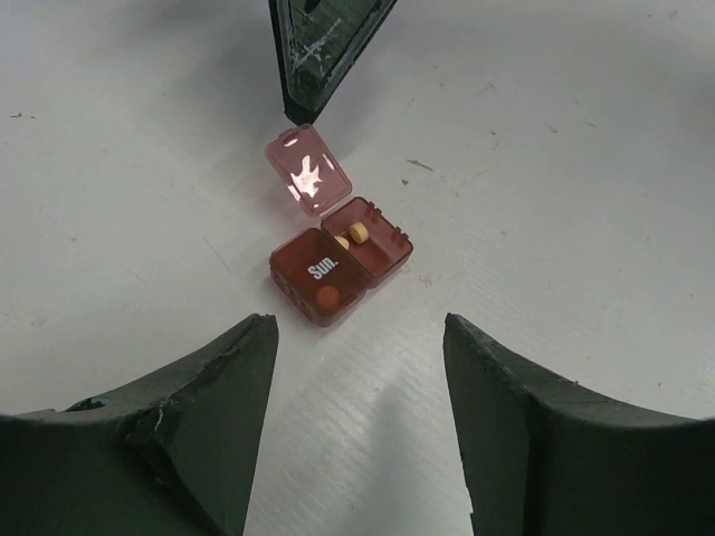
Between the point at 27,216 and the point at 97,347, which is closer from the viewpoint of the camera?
the point at 97,347

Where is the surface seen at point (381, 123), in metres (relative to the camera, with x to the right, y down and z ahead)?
(0.014, -0.089, 0.261)

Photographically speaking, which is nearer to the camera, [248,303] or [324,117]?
[248,303]

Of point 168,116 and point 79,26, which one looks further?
point 79,26

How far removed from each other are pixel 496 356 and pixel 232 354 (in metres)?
0.063

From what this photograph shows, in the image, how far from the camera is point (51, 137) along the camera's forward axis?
0.742 ft

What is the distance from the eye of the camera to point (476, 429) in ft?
0.349

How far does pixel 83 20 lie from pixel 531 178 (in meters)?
0.289

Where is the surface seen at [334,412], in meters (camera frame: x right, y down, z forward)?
(-0.010, 0.059, 0.184)

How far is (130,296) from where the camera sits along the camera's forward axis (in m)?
0.195

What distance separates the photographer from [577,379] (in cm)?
20.5

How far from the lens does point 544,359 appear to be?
0.680 ft

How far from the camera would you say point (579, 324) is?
218 mm

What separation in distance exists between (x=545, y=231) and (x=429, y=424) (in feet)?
0.414

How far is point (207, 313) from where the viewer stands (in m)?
0.196

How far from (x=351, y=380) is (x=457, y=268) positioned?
0.079 metres

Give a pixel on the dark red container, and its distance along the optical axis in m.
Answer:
(341, 262), 0.190 m

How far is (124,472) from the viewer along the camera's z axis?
5.9cm
